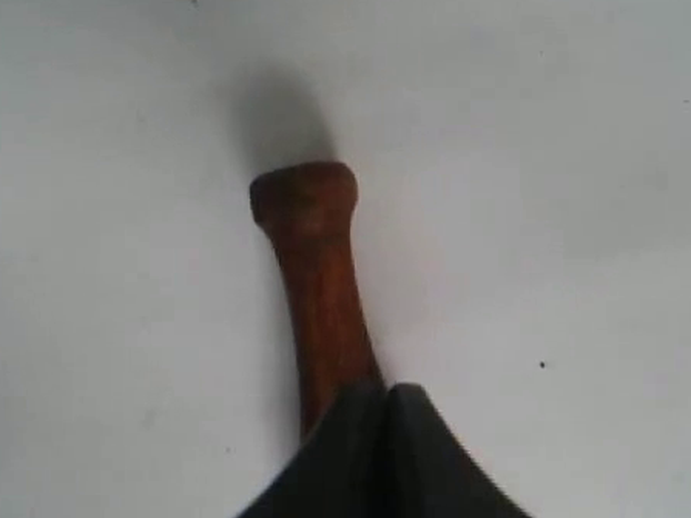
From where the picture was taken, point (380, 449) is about 103 mm away.
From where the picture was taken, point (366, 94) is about 181 mm away.
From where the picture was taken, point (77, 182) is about 184 mm away.
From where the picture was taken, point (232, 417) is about 187 mm away.
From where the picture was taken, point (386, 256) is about 184 mm away.
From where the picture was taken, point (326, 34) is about 180 mm away.
